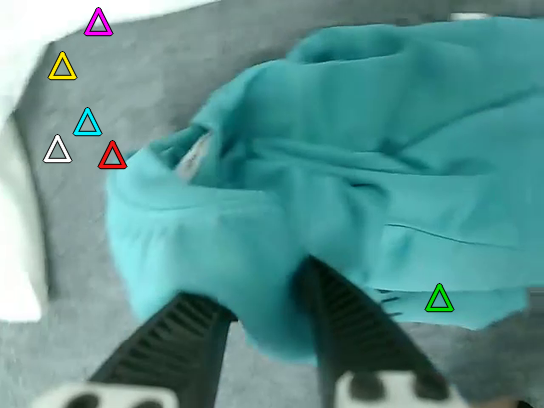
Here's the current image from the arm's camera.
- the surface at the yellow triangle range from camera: 0.23 meters
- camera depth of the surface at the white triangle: 0.24 meters
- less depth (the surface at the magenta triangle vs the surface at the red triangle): the surface at the magenta triangle
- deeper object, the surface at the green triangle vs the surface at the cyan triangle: the surface at the cyan triangle
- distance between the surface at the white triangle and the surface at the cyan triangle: 0.03 meters
